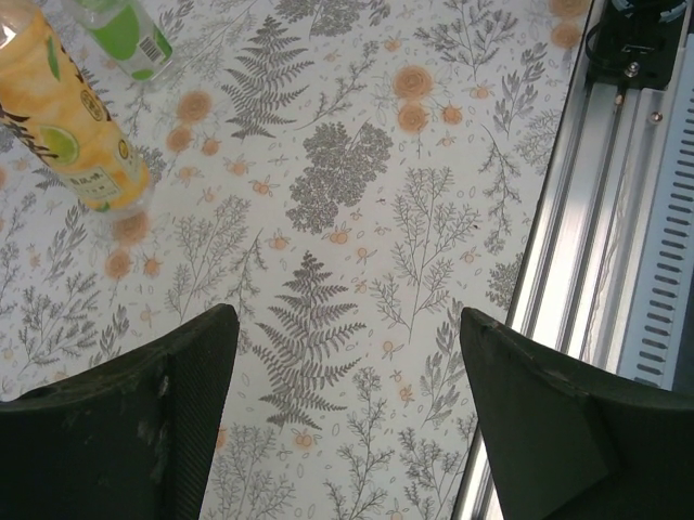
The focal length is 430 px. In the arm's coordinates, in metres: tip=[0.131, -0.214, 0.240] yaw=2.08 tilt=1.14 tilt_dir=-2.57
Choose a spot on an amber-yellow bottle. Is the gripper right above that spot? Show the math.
Amber-yellow bottle: pixel (51, 108)
Spot straight below the gripper: (387, 352)
Error right in the image ≈ -0.202 m
Error up in the image ≈ 0.145 m
Image right, in the arm's axes = (cos(yaw), sin(yaw)) = (cos(2.08), sin(2.08)) = (-0.487, 0.873)
Image up, in the arm's axes = (-sin(yaw), cos(yaw)) = (-0.873, -0.487)
Move = error right × image right + error up × image up = -0.202 × (-0.487, 0.873) + 0.145 × (-0.873, -0.487) = (-0.028, -0.247) m
Target = tip + move = (0.131, -0.214) + (-0.028, -0.247) = (0.103, -0.461) m
Length of the move = √((-0.028)² + (-0.247)²) = 0.249 m
Lined up (within 0.02 m)? 0.249 ≥ 0.02, so no
